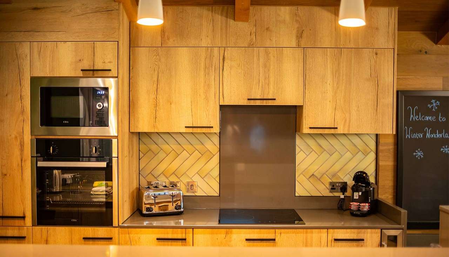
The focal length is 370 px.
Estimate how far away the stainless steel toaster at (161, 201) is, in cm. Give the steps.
Endpoints: (139, 199), (183, 199)
Physical size ≈ 34.9 cm
Size in the image = 183 - 139 = 44 px
Depth = focal length · physical size / size in the image = 370 · 34.9 / 44 = 293.5 cm
